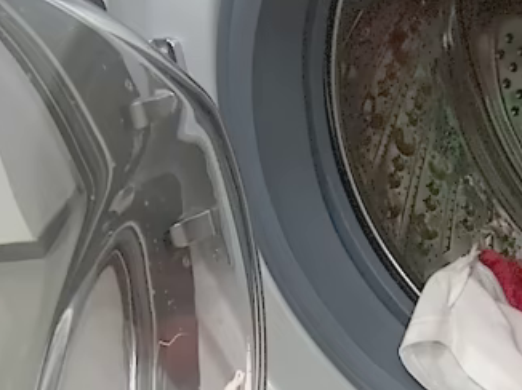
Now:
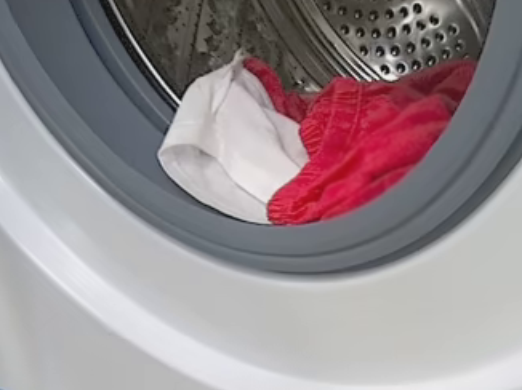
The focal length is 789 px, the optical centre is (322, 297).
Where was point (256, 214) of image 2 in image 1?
out of view
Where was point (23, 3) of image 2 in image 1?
[285, 204]
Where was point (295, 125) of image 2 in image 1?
out of view
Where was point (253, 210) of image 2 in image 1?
out of view
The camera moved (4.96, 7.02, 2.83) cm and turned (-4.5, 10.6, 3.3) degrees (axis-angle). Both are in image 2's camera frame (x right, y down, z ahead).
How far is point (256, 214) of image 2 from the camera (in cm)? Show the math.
Match in image 1: out of view, so can't triangulate
Depth by eye ≈ 41.3 cm
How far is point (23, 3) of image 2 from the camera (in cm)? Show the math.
Match in image 1: (285, 204)
Lens distortion: small
Corrected for the turn = (285, 204) rotated by (4.5, -10.6, -3.3) degrees = (127, 144)
Shift in y = 144 − 3 = 141 px
Pixels from centre = 144 − 297 = -153 px
Depth = (focal length × move down − pixels from centre × move ahead) ÷ shift = (789 × 7.02 − (-153) × 2.83) ÷ 141 = (5538.78 − (-432.99)) ÷ 141 = 5971.77 ÷ 141 = 42.4 cm
